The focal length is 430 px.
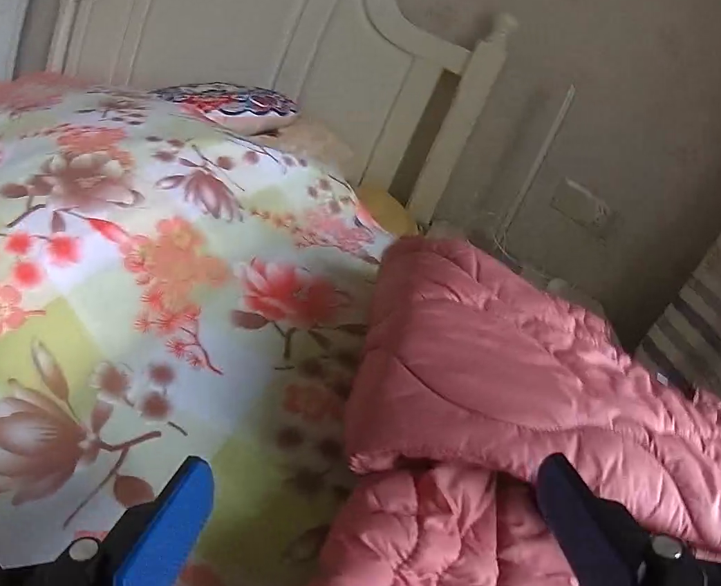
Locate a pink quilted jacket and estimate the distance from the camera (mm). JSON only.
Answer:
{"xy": [516, 582], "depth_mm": 130}

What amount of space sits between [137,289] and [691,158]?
1.22 m

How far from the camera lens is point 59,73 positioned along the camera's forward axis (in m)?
1.20

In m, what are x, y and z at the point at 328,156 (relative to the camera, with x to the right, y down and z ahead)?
(-0.075, -0.315, 0.945)

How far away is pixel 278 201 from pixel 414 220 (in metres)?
0.74

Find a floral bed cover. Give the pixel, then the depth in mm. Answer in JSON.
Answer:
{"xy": [32, 305], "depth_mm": 159}

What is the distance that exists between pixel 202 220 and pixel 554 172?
0.95 metres

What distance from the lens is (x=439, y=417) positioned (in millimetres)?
157

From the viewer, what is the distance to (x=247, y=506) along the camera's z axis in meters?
0.15

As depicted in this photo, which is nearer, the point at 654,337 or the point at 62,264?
the point at 62,264

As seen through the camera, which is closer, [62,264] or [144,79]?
[62,264]

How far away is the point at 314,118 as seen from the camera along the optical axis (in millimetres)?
1051

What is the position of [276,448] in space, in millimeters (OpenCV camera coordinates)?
(-38, 68, 177)

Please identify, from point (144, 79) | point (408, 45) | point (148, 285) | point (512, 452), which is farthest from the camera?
point (144, 79)

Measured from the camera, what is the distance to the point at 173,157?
295 millimetres

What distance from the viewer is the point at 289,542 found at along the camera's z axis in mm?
143

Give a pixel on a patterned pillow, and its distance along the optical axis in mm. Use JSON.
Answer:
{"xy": [233, 105], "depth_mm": 771}

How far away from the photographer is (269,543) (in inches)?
5.49

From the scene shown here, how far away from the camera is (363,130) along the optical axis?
1033 millimetres

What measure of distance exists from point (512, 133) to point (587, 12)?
410 millimetres
